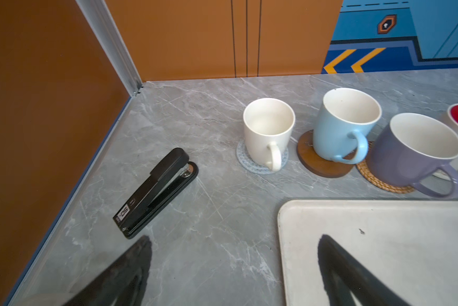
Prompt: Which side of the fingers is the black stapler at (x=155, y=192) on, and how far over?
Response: left: 5.1 inches

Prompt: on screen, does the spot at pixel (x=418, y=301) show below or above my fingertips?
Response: below

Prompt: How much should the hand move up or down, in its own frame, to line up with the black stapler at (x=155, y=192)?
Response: down: 4.3 inches

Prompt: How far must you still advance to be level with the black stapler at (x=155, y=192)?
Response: ~6.6 inches

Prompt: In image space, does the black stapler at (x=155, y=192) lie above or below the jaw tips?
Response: above

